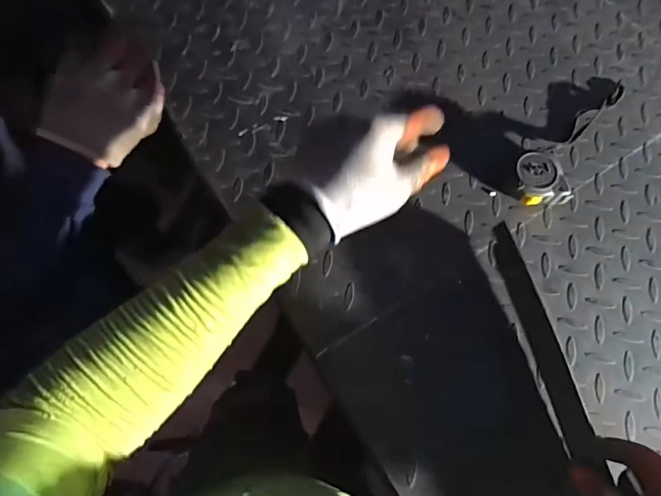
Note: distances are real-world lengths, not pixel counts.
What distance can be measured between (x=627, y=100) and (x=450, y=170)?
0.252m

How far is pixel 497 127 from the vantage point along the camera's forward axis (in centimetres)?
55.8

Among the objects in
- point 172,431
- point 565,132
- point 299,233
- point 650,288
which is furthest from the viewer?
point 172,431

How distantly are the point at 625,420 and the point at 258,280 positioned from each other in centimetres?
39.7

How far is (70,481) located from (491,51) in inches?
24.99

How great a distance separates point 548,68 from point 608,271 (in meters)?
0.279

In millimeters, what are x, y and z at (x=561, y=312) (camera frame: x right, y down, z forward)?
(251, 70, 477)

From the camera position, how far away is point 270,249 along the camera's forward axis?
338mm

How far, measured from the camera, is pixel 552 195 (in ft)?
1.617

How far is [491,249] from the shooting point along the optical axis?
493 mm

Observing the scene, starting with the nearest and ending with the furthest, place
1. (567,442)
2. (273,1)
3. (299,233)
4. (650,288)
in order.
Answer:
1. (299,233)
2. (567,442)
3. (650,288)
4. (273,1)

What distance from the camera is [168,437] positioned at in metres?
1.253

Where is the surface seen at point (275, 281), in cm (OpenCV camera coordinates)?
(-4.4, 2.7, 35.7)

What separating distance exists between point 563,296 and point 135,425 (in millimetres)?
437

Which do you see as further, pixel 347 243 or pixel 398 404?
pixel 347 243

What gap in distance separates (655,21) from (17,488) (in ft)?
2.736

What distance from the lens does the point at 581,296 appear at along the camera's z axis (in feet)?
1.579

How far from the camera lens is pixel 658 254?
19.69 inches

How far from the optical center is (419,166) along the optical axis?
37.3 centimetres

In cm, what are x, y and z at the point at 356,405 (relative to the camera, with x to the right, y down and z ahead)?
(2.7, 16.0, 44.5)

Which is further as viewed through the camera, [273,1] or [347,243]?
[273,1]

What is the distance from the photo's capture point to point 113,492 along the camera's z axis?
3.883 ft
